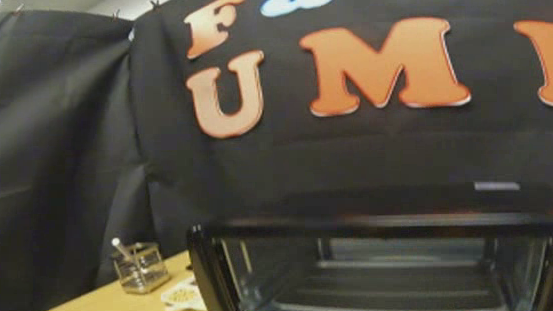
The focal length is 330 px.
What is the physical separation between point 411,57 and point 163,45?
807 mm

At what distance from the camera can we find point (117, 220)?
1.061 m

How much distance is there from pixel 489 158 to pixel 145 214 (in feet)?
3.580

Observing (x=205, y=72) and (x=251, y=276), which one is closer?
(x=251, y=276)

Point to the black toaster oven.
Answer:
[411, 282]

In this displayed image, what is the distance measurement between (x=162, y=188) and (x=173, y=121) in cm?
27.1

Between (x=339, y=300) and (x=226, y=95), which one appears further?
(x=226, y=95)

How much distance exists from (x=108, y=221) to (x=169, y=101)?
1.679ft

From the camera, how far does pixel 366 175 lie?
756 mm

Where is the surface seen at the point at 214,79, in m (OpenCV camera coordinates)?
(-0.189, -0.268, 0.958)

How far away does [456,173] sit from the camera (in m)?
0.645

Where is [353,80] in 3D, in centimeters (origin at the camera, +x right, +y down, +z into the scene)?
(17.1, -21.0, 74.7)

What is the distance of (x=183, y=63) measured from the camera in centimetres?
101.7

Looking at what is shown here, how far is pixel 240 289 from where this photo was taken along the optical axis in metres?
0.280

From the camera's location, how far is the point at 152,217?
1.152 meters

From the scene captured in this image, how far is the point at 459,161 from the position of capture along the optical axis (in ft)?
2.098

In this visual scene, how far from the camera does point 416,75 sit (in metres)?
0.670

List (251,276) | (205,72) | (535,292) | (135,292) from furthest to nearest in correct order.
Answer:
(205,72) > (135,292) > (251,276) > (535,292)
